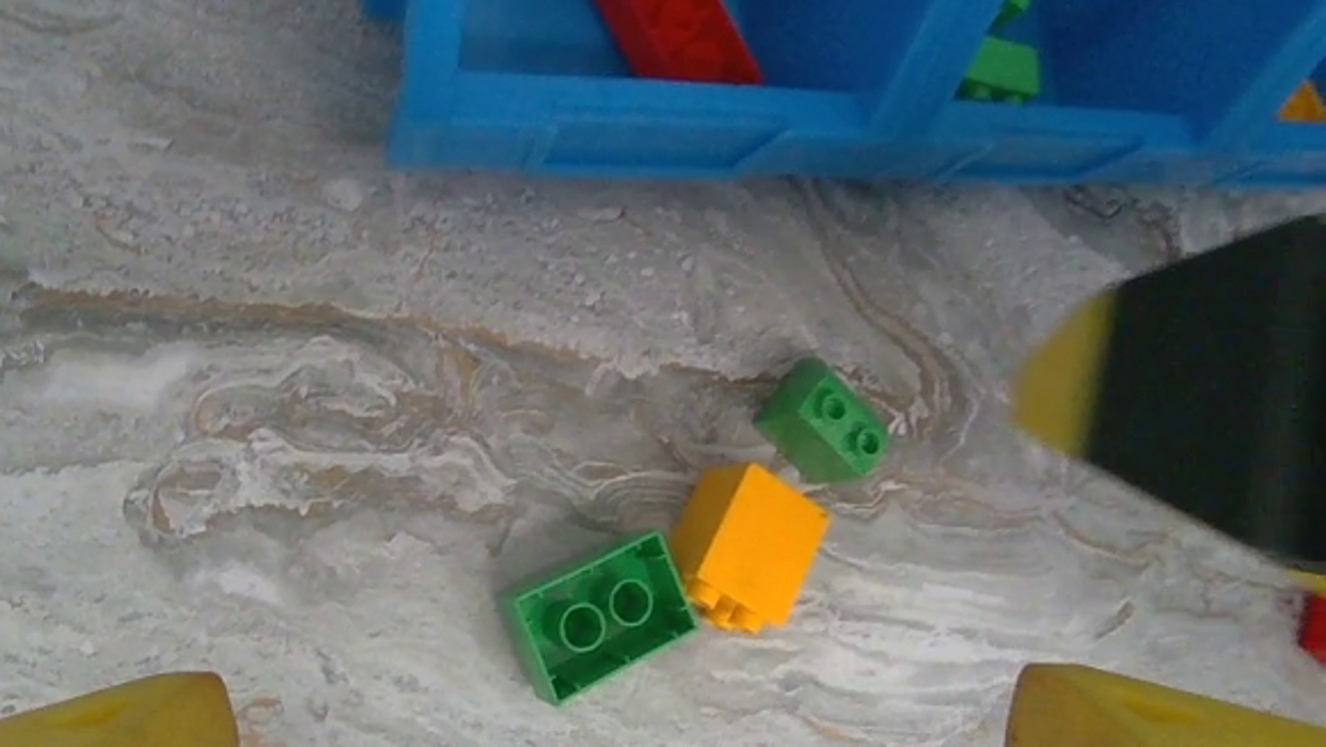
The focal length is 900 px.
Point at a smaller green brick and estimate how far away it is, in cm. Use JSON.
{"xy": [1008, 69], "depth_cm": 33.1}
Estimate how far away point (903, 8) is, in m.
0.253
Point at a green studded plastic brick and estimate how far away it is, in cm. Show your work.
Pixel: (589, 619)
Opposite edges: (518, 653), (678, 585)
Size in pixels = √((678 - 518)² + (653 - 585)²) = 174 px
Actual size ≈ 5.0 cm
Depth = focal length × actual size / size in pixels = 900 × 5.0 / 174 = 25.9 cm
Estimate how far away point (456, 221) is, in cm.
28.1
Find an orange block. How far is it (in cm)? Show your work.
Pixel: (747, 535)
Opposite edges: (710, 616), (779, 479)
Size in pixels = √((779 - 710)² + (616 - 479)²) = 153 px
Actual size ≈ 4.6 cm
Depth = focal length × actual size / size in pixels = 900 × 4.6 / 153 = 27.1 cm
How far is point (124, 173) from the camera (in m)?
0.248
